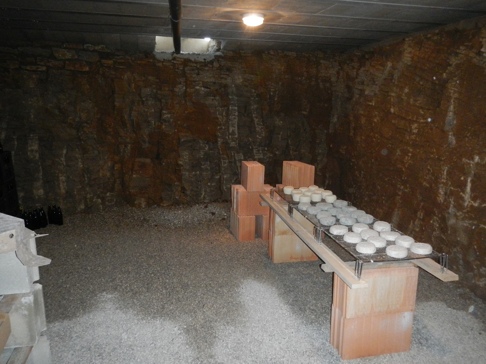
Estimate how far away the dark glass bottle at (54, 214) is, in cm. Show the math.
Opposite edges: (54, 204), (55, 224)
Physical size ≈ 27.5 cm
Apparent size = √((55 − 54)² + (224 − 204)²) = 20 px
Focal length ≈ 390 px
Depth = focal length × physical size ÷ apparent size = 390 × 27.5 ÷ 20 = 536.2 cm
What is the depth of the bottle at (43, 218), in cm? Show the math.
Opposite edges: (41, 206), (44, 227)
Physical size ≈ 28.4 cm
Apparent size = √((44 − 41)² + (227 − 206)²) = 21 px
Depth = focal length × physical size ÷ apparent size = 390 × 28.4 ÷ 21 = 527.4 cm
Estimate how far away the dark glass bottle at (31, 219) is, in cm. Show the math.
Opposite edges: (29, 209), (32, 230)
Physical size ≈ 27.8 cm
Apparent size = √((32 − 29)² + (230 − 209)²) = 21 px
Depth = focal length × physical size ÷ apparent size = 390 × 27.8 ÷ 21 = 516.3 cm
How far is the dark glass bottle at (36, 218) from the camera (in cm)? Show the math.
Opposite edges: (35, 208), (37, 229)
Physical size ≈ 27.3 cm
Apparent size = √((37 − 35)² + (229 − 208)²) = 21 px
Depth = focal length × physical size ÷ apparent size = 390 × 27.3 ÷ 21 = 507.0 cm
